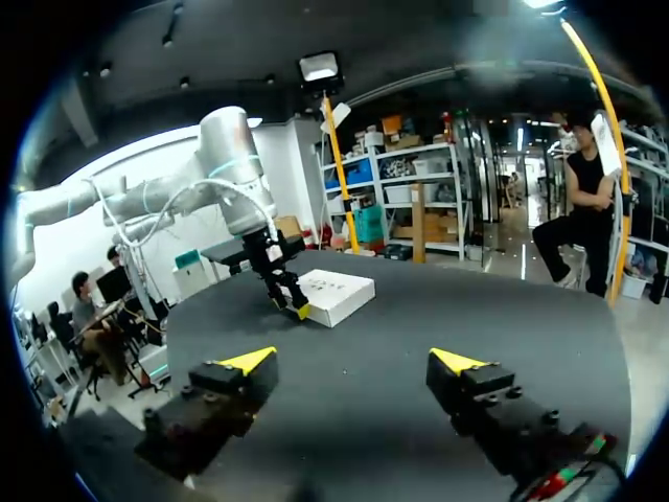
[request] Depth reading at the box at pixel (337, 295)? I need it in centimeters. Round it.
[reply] From where the picture was taken, the box at pixel (337, 295) is about 45 cm away.
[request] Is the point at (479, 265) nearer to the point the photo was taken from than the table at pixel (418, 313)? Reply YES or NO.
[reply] NO
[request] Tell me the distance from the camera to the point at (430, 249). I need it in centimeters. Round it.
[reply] The photo places the point at (430, 249) at a depth of 287 cm.
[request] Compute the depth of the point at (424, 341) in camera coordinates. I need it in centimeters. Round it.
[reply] The camera's distance to the point at (424, 341) comes out to 33 cm.
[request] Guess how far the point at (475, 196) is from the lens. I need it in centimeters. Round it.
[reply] The point at (475, 196) is at a depth of 235 cm.
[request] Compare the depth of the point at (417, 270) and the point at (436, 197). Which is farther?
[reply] Of the point at (417, 270) and the point at (436, 197), the one with the larger depth is the point at (436, 197).
